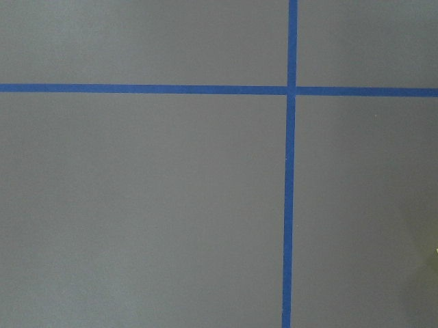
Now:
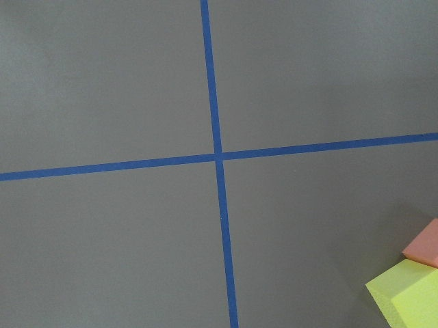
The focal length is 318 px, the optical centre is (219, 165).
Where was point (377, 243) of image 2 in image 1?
out of view
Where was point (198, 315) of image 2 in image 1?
[248, 257]
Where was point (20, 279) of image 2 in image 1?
[66, 197]
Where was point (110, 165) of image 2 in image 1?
[170, 87]
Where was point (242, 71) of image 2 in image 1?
out of view
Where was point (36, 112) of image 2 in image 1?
[95, 20]
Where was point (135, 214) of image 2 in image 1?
[193, 143]
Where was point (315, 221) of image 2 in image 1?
[391, 175]
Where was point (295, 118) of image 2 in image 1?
[384, 56]
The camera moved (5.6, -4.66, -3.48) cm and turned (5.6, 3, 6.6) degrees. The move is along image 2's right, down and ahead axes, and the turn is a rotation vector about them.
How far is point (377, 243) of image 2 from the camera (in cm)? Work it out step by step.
In image 1: out of view, so can't triangulate
Estimated depth ≈ 40.3 cm
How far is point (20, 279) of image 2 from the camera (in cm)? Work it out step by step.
In image 1: (66, 197)
Lens distortion: small
Corrected for the turn = (66, 197) rotated by (-5.6, -3, -6.6) degrees = (49, 249)
Shift in y = 249 − 279 = -30 px
Pixels from centre = 249 − 165 = 84 px
Depth = (focal length × move down − pixels from centre × move ahead) ÷ shift = (318 × (-4.66) − 84 × (-3.48)) ÷ (-30) = (-1481.88 − (-292.32)) ÷ (-30) = -1189.56 ÷ (-30) = 39.7 cm
